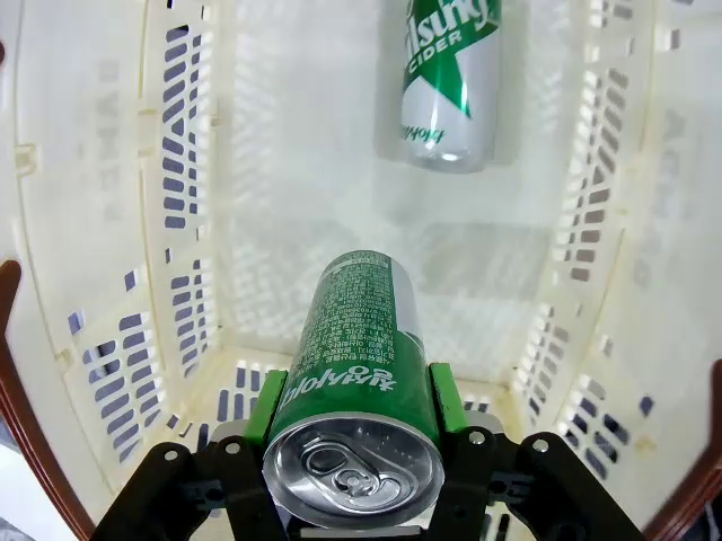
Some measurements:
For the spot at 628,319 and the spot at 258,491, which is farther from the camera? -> The spot at 628,319.
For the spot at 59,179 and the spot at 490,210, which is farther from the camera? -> The spot at 490,210.
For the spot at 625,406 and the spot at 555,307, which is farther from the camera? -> The spot at 555,307.
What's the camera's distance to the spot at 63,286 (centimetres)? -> 13.3 cm.
